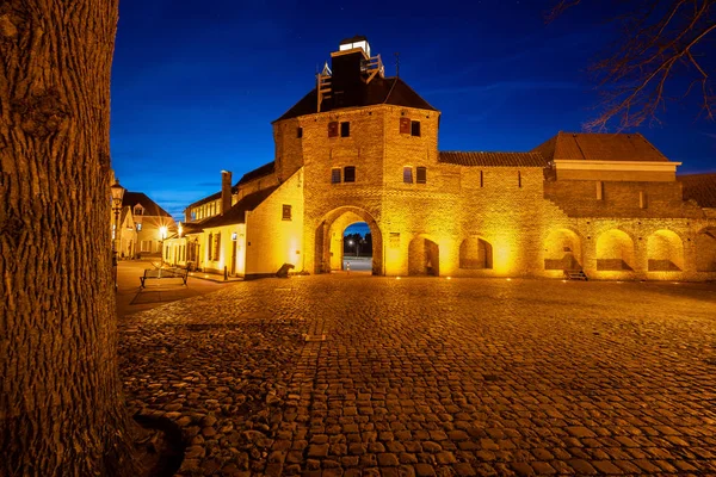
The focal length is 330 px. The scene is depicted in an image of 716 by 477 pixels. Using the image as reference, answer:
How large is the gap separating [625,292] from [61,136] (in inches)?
808

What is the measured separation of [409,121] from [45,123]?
23384 mm

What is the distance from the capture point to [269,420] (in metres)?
3.55

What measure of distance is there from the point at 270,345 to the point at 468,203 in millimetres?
20446

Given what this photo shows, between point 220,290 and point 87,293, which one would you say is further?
point 220,290

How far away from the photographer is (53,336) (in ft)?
7.14

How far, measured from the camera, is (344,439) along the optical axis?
3.21 meters

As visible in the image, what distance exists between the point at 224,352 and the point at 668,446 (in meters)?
5.96

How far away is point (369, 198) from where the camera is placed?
23.3 meters

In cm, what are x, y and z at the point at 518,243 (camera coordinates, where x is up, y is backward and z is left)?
(-38, -2353, -1148)

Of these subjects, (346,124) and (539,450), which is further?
(346,124)

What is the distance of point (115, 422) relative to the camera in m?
2.65

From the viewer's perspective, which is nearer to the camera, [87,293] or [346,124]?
[87,293]

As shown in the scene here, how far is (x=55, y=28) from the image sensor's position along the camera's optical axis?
2193mm

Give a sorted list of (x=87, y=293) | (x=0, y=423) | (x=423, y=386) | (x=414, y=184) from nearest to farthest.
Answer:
(x=0, y=423), (x=87, y=293), (x=423, y=386), (x=414, y=184)

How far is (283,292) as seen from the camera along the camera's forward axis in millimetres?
14195

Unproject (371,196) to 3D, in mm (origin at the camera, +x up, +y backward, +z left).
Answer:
(2992, -23234, -969)

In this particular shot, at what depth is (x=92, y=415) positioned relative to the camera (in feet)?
7.93

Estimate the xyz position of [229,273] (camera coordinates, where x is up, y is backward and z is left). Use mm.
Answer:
(-2440, -22797, 8891)

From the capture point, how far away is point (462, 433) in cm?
330

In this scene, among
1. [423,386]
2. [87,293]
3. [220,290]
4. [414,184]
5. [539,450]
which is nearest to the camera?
[87,293]

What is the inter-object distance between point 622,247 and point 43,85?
105 feet

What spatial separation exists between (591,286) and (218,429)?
69.0ft
